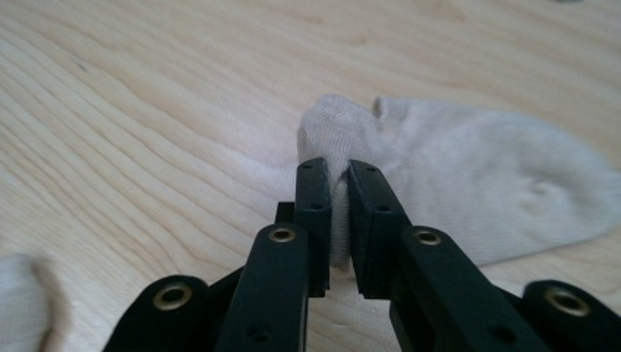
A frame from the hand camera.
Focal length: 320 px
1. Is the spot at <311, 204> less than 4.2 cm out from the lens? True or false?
false
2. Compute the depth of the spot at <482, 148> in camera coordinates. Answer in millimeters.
It's about 161 mm away.
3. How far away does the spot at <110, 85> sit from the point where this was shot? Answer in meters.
It's 0.173 m away.
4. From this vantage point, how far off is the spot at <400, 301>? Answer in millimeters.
Estimated at 75 mm.
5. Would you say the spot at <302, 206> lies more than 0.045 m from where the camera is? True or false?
true
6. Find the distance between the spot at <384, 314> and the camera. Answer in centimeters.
The camera is 12.6 cm from the spot at <384, 314>.
